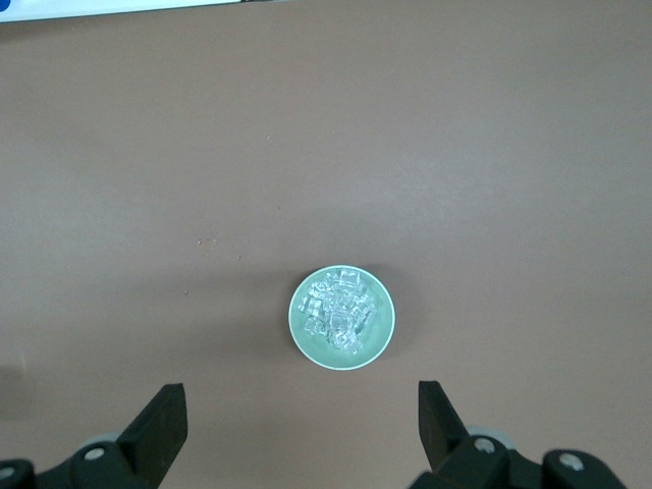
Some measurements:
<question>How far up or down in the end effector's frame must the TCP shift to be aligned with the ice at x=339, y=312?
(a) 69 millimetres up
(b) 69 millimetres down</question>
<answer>b</answer>
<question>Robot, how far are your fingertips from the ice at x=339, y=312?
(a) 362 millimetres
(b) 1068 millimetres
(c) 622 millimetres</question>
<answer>a</answer>
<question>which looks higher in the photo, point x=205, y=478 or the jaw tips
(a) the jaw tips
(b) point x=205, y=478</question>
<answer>a</answer>
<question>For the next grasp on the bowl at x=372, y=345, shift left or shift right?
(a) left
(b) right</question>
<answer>b</answer>
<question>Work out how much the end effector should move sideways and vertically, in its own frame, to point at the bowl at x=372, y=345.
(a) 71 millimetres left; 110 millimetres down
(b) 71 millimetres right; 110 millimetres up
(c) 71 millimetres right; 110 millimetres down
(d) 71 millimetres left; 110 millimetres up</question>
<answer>c</answer>
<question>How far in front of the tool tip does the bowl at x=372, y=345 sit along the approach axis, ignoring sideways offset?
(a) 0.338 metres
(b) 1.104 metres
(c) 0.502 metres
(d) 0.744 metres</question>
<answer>a</answer>
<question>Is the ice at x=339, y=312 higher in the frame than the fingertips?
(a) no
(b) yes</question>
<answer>b</answer>
